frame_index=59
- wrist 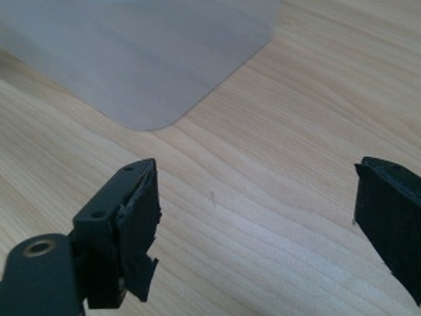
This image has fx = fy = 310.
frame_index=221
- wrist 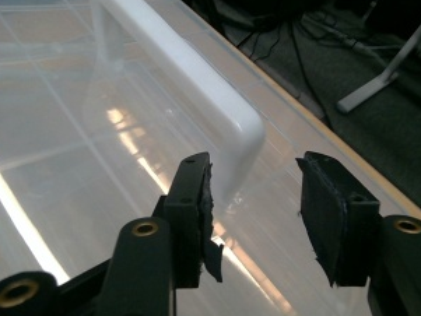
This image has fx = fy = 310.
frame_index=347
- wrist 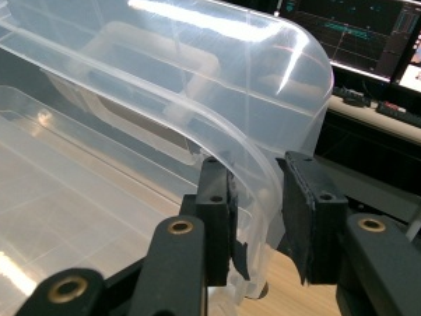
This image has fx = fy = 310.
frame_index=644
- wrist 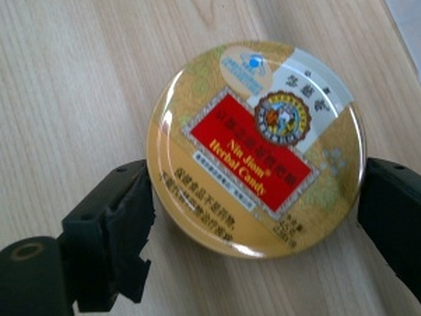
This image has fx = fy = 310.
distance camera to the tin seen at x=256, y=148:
0.094 metres.
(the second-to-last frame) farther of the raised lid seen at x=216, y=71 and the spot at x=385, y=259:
The raised lid seen at x=216, y=71.
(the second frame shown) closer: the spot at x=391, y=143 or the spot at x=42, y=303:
The spot at x=42, y=303.
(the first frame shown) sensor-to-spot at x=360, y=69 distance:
0.249 metres.
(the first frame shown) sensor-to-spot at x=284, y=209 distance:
0.171 metres.
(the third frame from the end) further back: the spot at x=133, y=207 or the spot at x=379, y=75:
The spot at x=379, y=75.
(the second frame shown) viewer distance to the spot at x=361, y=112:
1.406 metres.
